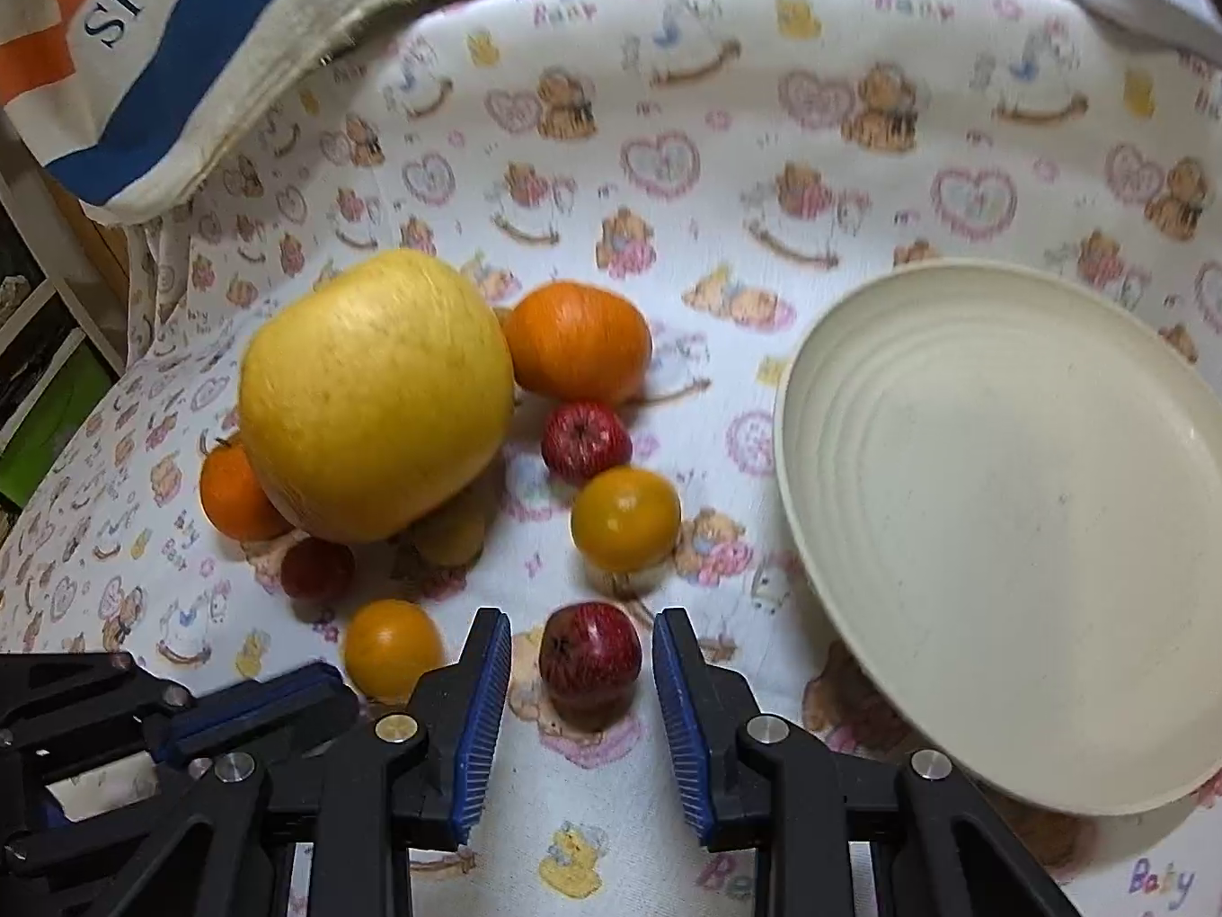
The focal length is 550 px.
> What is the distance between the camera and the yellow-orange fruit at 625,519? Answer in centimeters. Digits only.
13.9
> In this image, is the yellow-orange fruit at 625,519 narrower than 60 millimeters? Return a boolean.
True
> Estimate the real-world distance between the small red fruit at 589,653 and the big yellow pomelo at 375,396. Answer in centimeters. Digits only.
7.6
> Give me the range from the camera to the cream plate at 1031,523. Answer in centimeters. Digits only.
12.1
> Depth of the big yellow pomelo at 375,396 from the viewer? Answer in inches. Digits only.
4.7
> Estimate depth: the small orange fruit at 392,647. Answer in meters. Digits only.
0.131
